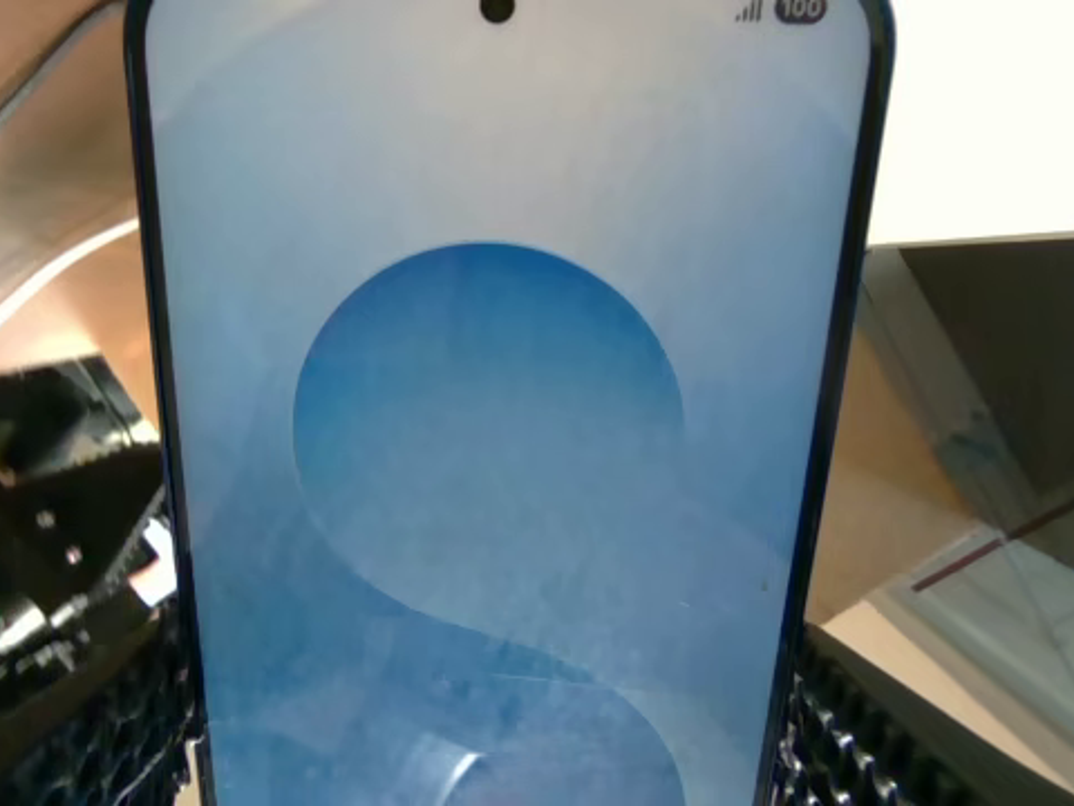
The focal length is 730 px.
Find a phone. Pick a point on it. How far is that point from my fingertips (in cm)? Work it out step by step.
Where the fingertips would meet: pixel (479, 661), depth ≈ 9.5 cm
Phone: pixel (504, 204), depth ≈ 7.3 cm
Forward = object depth - fingertip depth = 7.3 - 9.5 = -2.2 cm
Right of the fingertips ≈ 0.3 cm
Down from the fingertips ≈ -5.4 cm
Straight-line distance = sqrt(forward^2 + right^2 + down^2) = sqrt((-2.2)^2 + 0.3^2 + (-5.4)^2) = 5.8 cm
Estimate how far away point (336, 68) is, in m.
0.070
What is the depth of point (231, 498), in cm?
8.4
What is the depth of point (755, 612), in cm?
8.5
